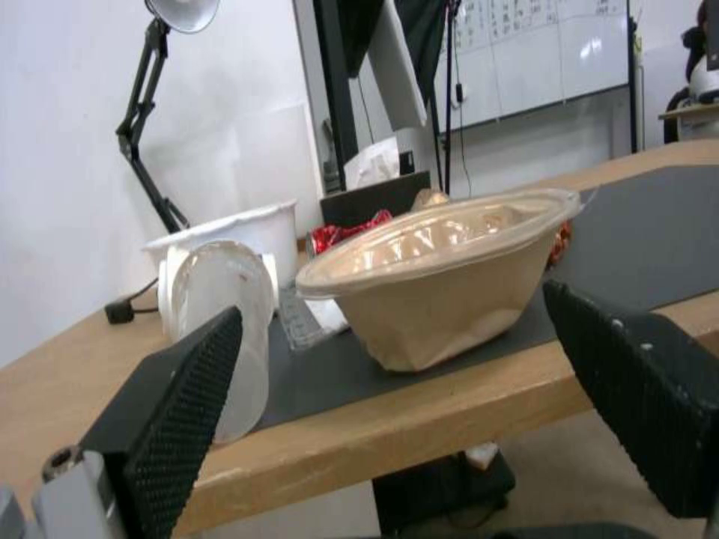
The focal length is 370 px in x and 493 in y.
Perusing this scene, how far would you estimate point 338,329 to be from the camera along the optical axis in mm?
343

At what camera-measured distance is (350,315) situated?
0.234 metres

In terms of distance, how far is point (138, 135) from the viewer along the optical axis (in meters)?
0.673

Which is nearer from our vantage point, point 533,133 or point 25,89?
point 25,89

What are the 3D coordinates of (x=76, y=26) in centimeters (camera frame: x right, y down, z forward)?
(-57.9, -38.9, 72.2)

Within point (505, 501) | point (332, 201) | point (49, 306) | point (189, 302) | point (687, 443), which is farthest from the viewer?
point (505, 501)

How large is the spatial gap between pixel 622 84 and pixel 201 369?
11.325 feet

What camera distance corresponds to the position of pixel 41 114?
2.428ft

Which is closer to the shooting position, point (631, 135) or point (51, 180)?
point (51, 180)

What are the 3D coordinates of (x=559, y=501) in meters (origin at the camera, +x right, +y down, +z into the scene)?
(0.592, 0.497, 1.094)

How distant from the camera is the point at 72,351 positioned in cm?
53.2

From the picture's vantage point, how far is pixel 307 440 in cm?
21.7

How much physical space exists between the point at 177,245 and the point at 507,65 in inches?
106.55

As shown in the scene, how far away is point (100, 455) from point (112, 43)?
90.3cm

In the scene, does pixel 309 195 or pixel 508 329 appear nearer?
pixel 508 329

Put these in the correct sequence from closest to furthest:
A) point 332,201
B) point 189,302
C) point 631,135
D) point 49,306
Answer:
point 189,302 < point 332,201 < point 49,306 < point 631,135

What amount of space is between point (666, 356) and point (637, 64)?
3.485m

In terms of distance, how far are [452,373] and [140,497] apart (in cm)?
20.1

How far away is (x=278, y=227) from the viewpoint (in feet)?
1.631

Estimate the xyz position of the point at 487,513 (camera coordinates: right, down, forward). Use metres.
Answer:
(0.385, 0.533, 1.114)

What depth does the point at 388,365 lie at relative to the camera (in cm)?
25.1

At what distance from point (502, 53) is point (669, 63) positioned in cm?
131.5

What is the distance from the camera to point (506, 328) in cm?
25.9
